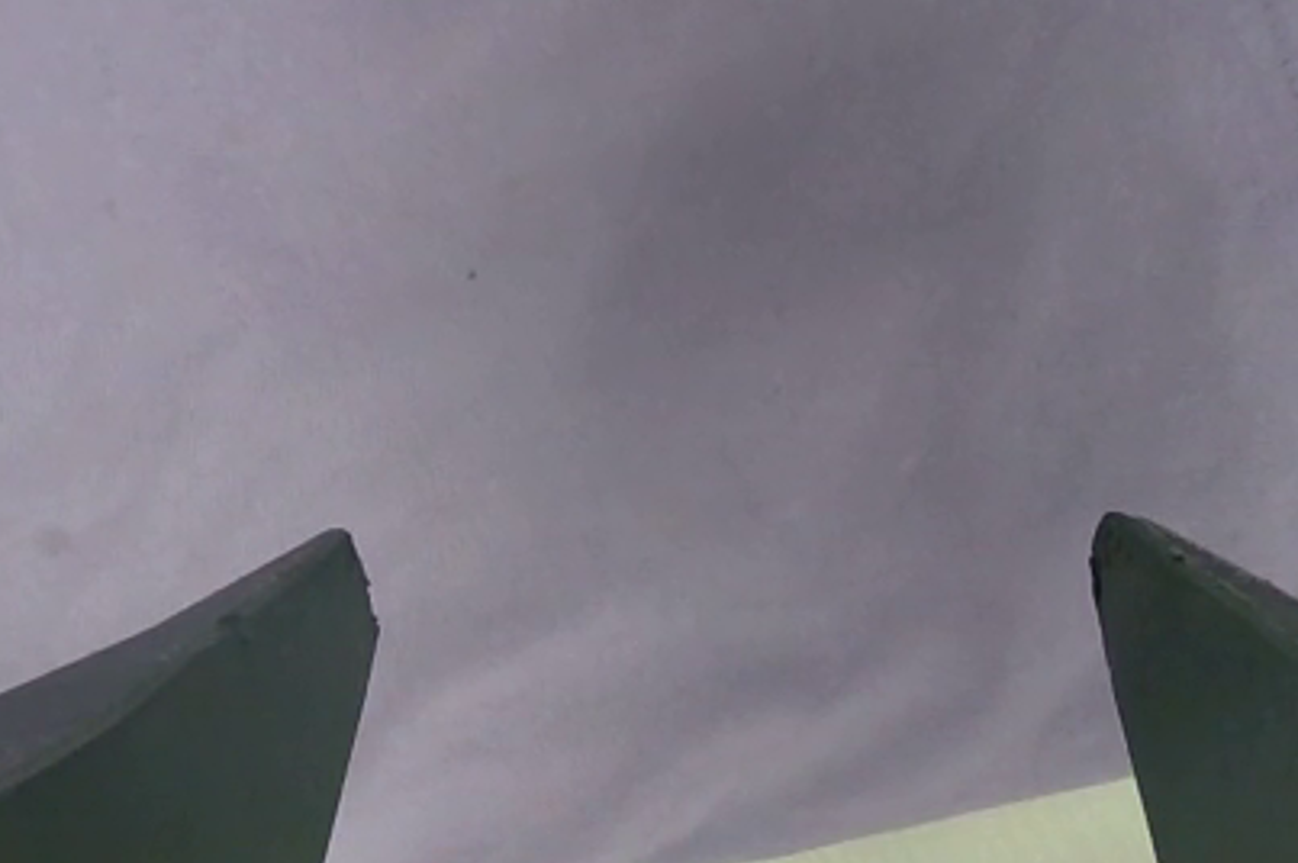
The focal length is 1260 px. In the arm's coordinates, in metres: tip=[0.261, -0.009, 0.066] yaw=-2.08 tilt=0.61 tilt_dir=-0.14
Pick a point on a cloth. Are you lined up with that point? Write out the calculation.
Cloth: pixel (694, 123)
Where the gripper would land if it went straight down: (838, 388)
Offset right in the picture ≈ -0.023 m
Offset up in the picture ≈ 0.041 m
Picture right, in the arm's axes = (cos(yaw), sin(yaw)) = (cos(-2.08), sin(-2.08)) = (-0.487, -0.873)
Picture up, in the arm's axes = (-sin(yaw), cos(yaw)) = (0.873, -0.487)
Move = offset right × picture right + offset up × picture up = -0.023 × (-0.487, -0.873) + 0.041 × (0.873, -0.487) = (0.047, 0.000) m
Goal = tip + move = (0.261, -0.009) + (0.047, 0.000) = (0.308, -0.009) m
Length of the move = √(0.047² + 0.000²) = 0.047 m
Lined up (within 0.02 m)? 0.047 ≥ 0.02, so no
